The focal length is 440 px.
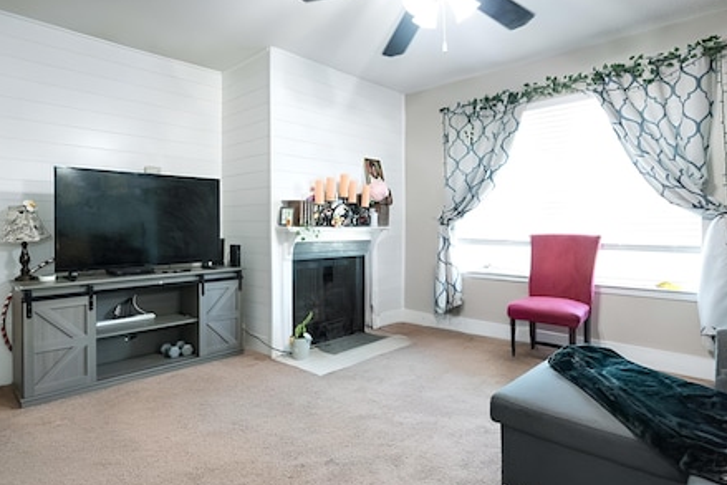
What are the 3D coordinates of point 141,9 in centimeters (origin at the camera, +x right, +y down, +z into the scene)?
(-154, -162, 285)

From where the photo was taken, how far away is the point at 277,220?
370 cm

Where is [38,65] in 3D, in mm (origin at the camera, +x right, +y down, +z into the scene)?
(-2390, -1304, 2977)

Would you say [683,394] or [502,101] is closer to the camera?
[683,394]

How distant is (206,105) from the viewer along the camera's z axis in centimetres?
401

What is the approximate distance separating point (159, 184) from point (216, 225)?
578 millimetres

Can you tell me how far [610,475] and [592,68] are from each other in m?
3.30

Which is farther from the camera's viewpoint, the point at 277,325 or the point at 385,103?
the point at 385,103

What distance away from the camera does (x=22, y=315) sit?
2591mm

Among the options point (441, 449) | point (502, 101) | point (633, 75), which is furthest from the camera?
point (502, 101)

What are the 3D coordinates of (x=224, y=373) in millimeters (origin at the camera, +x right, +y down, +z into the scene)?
(-1071, 989, 3289)

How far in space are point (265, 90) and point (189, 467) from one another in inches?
113

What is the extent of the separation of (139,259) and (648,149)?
13.1 ft

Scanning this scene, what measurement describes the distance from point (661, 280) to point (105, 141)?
459 cm

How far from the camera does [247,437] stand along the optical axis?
2.33 metres

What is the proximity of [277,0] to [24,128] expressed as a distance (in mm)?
2039

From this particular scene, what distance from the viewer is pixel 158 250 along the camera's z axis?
3.34 m

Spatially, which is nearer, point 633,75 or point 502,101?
point 633,75

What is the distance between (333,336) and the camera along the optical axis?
14.0 ft

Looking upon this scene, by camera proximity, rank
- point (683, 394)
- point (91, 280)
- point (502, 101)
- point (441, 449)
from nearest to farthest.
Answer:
point (683, 394)
point (441, 449)
point (91, 280)
point (502, 101)

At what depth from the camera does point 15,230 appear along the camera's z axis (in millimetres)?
2684

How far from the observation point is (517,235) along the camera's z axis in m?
4.33

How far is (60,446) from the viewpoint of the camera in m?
2.16
